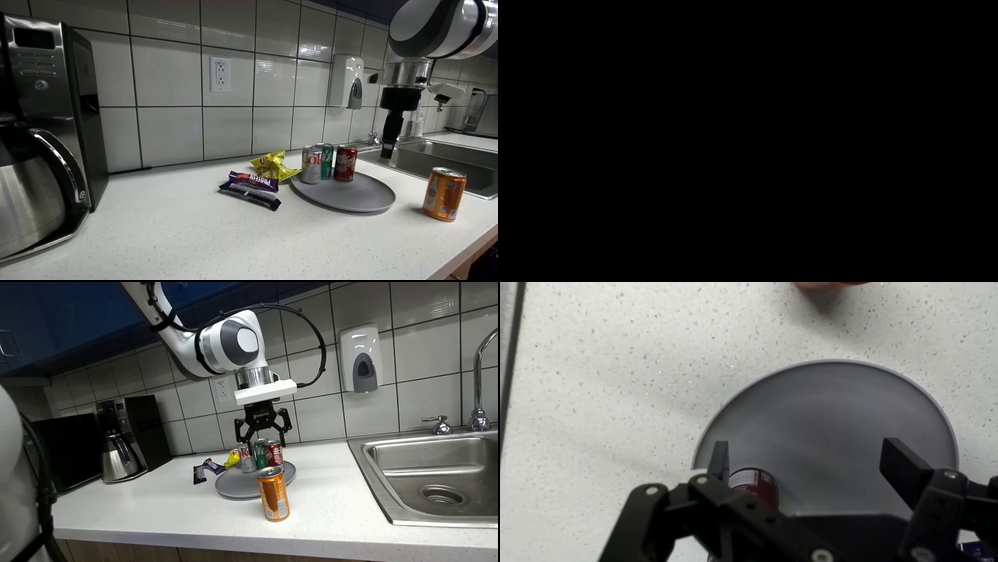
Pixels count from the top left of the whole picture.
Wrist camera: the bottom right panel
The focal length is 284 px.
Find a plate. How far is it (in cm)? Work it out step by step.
Position in the image: (830, 406)
Edge pixels: (702, 434), (956, 442)
Size in the image = √((956 − 702)² + (442 − 434)²) = 254 px
Physical size ≈ 23.7 cm
Depth = focal length × physical size ÷ size in the image = 284 × 23.7 ÷ 254 = 26.5 cm
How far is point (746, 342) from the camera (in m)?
0.249
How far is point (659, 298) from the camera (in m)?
0.237
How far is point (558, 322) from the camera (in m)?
0.244
